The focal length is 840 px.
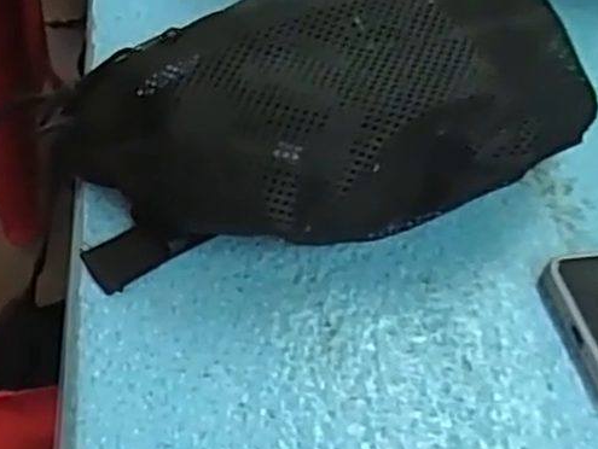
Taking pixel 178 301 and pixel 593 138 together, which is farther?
pixel 593 138

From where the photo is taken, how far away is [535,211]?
1.483 ft

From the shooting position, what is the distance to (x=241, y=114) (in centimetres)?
35.2

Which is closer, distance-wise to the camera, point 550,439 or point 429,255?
point 550,439

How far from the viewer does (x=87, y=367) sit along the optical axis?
349 millimetres

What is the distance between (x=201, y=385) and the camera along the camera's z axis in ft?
1.17

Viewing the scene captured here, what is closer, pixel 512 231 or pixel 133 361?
pixel 133 361

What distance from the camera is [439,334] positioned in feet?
1.30

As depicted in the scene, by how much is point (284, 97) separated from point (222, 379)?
0.396 ft

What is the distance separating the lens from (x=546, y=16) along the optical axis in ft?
1.54

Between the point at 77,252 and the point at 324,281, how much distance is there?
0.11 meters

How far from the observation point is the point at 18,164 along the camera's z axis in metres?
1.07

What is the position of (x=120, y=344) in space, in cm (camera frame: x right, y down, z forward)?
(-7.6, 5.1, 35.7)

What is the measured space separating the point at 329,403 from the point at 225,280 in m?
0.07

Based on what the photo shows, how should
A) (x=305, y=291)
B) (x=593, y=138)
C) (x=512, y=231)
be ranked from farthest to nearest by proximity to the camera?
1. (x=593, y=138)
2. (x=512, y=231)
3. (x=305, y=291)

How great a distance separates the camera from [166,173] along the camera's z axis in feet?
1.20

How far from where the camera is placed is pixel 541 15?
469 mm

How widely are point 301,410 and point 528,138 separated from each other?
150 mm

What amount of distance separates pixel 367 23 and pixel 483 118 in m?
0.06

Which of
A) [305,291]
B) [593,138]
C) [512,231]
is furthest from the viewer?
[593,138]

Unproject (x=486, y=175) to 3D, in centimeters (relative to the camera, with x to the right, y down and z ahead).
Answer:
(7.9, -2.2, 37.7)

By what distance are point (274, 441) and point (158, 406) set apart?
0.158ft

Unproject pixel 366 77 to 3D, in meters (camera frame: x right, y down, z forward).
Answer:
(0.028, -0.062, 0.362)
